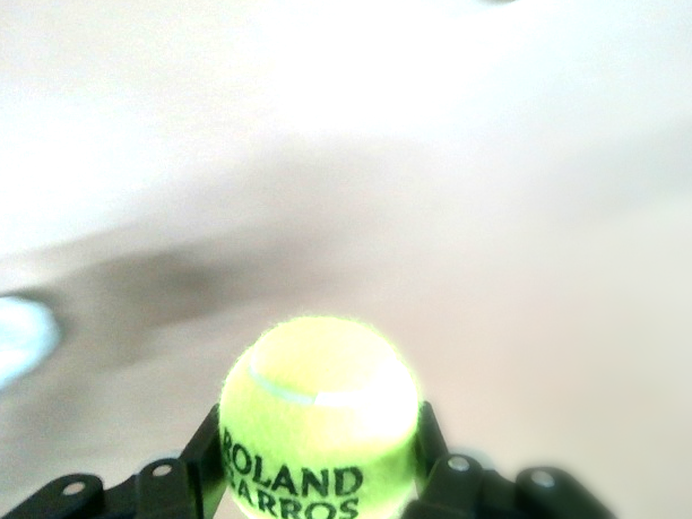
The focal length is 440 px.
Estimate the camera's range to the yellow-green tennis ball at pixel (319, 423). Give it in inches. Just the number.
4.8
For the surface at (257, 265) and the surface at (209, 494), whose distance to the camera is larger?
surface at (257, 265)
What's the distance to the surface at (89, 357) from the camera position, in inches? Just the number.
19.4
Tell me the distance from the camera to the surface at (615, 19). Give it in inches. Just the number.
14.4
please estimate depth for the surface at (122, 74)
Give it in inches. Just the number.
15.4
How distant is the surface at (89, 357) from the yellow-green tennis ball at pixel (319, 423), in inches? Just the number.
18.4
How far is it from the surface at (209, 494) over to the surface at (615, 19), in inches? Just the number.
17.8
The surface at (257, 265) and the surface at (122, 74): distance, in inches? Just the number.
8.3
